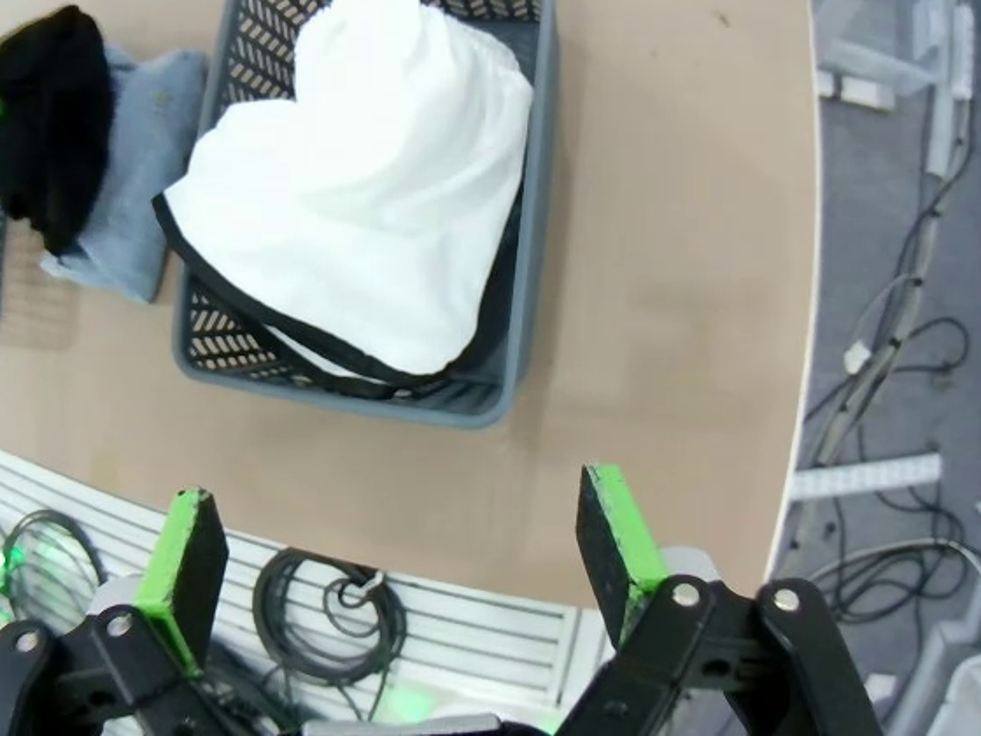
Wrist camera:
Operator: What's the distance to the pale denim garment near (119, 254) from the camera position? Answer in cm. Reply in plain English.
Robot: The pale denim garment near (119, 254) is at a depth of 51.2 cm.
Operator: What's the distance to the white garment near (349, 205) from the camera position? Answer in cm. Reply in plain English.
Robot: The white garment near (349, 205) is at a depth of 33.3 cm.
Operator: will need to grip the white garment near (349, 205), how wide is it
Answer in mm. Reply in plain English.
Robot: From the image, the width of the white garment near (349, 205) is estimated at 167 mm.
